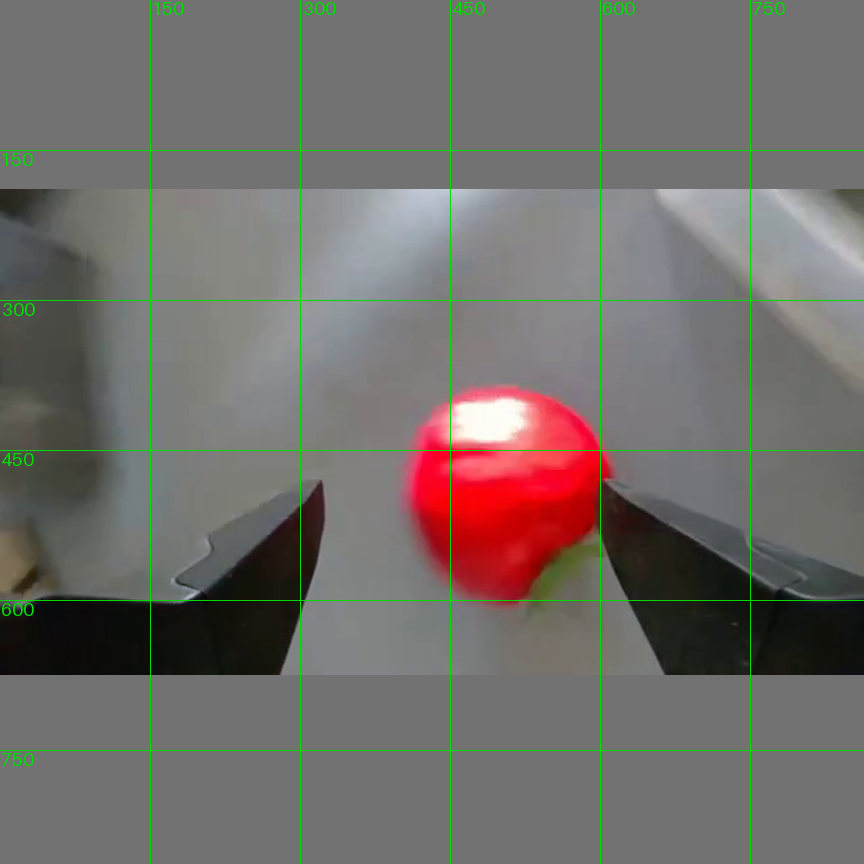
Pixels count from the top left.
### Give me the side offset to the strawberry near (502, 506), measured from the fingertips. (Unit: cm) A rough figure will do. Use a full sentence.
Compared with the fingertips, the strawberry near (502, 506) sits off to the side by 1 cm to the right.

